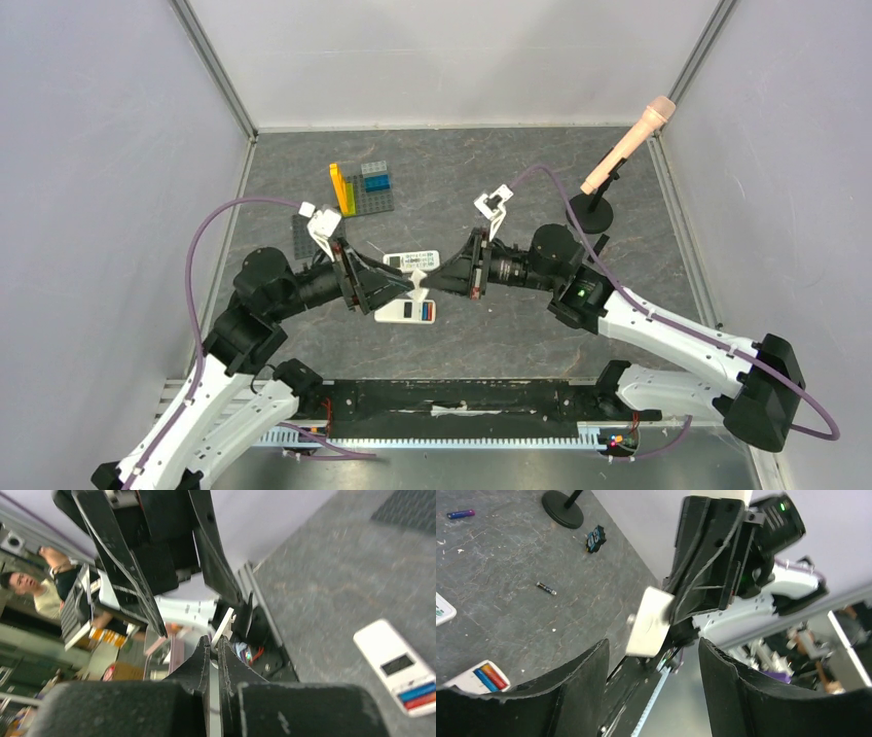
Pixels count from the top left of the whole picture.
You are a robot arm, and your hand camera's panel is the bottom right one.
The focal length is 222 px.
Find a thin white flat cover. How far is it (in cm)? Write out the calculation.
Location: (649, 621)
Edge pixels: (641, 656), (662, 590)
Size in the image = √((662 - 641)² + (656 - 590)²) = 69 px
True size ≈ 5.0 cm
Depth = focal length × true size / size in the image = 222 × 5.0 / 69 = 16.1 cm
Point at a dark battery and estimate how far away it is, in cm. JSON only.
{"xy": [546, 588], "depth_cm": 46.1}
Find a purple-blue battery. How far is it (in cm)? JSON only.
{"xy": [460, 514], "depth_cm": 39.9}
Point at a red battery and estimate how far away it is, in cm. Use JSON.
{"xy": [496, 678], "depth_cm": 32.6}
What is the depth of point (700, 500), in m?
0.200
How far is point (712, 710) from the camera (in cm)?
10.8
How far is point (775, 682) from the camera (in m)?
0.078
